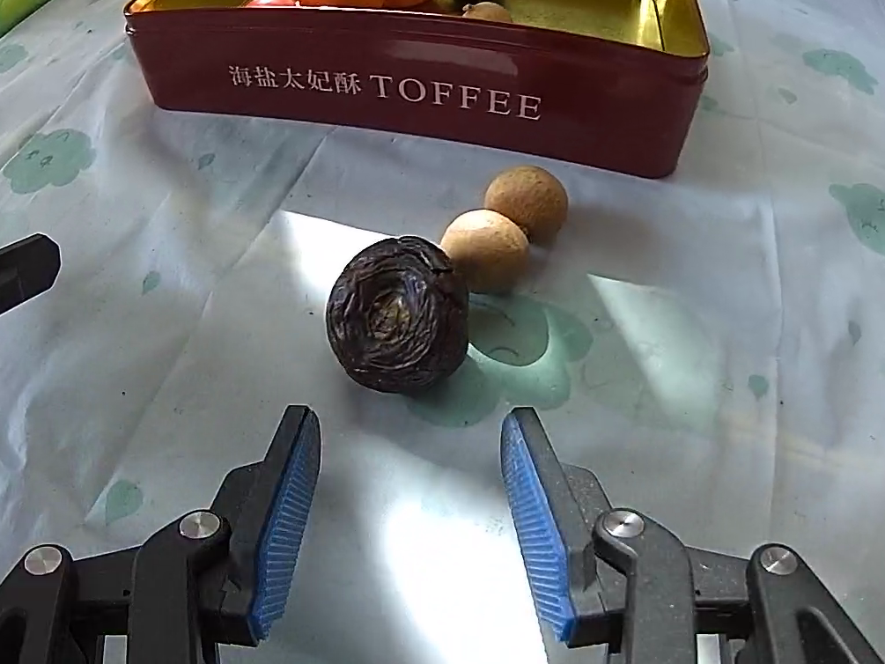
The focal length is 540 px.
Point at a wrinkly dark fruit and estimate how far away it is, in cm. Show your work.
Location: (400, 306)
Edges: (397, 239), (397, 392)
Span in pixels = 392 - 239 = 153 px
True span ≈ 3.7 cm
Depth = focal length * true span / span in pixels = 540 * 3.7 / 153 = 13.1 cm
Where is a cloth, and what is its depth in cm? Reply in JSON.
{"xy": [844, 343], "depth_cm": 13.7}
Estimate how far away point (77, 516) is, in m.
0.120
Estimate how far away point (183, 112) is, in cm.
22.2
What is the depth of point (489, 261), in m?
0.142
